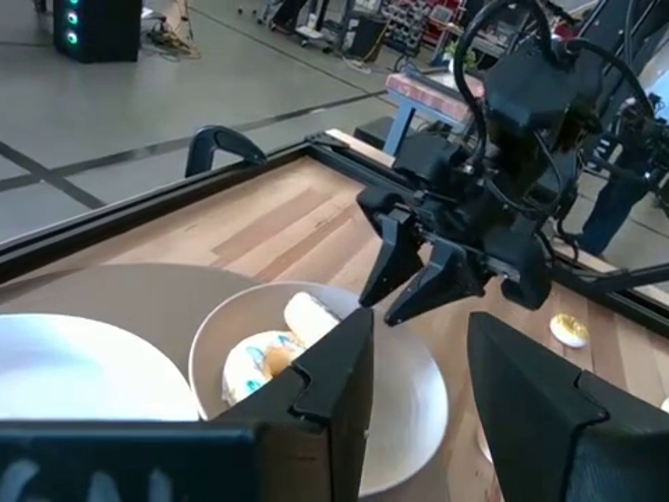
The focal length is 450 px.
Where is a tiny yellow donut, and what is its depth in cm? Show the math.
Location: (570, 332)
Edge pixels: (554, 318), (586, 345)
Apparent size = √((586 − 554)² + (345 − 318)²) = 42 px
Physical size ≈ 5.2 cm
Depth = focal length × physical size ÷ apparent size = 450 × 5.2 ÷ 42 = 55.7 cm
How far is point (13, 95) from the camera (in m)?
2.500
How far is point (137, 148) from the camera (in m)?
2.504
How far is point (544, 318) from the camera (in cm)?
60.2
